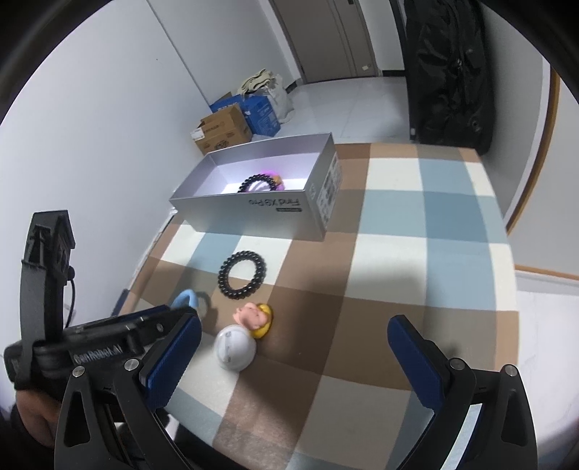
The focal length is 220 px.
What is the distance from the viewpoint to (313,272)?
19.1 cm

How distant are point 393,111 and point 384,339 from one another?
1.495m

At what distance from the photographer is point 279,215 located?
19.3 centimetres

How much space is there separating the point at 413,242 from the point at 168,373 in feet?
0.631

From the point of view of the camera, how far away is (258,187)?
0.274 meters

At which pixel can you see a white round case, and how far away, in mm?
(233, 347), 168 mm

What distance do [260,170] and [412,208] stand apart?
0.194 metres

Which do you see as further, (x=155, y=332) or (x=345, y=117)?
(x=345, y=117)

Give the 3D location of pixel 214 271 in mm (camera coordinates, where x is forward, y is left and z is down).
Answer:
(229, 88, 22)

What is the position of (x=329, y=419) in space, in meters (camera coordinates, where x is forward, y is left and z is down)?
(0.117, -0.022, 0.113)

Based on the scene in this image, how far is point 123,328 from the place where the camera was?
0.323 ft

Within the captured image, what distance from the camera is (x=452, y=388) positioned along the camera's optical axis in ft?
0.159

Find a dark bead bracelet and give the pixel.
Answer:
[259,183]

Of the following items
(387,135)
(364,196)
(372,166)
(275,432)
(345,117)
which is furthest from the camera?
(345,117)

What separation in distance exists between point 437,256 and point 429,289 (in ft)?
0.105

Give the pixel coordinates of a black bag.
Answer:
(449, 69)

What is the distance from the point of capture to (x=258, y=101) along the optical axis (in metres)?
1.116

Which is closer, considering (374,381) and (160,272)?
(374,381)

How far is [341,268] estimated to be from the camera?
0.602 feet

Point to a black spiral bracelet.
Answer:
(242,275)

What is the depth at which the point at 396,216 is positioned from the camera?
0.194 metres
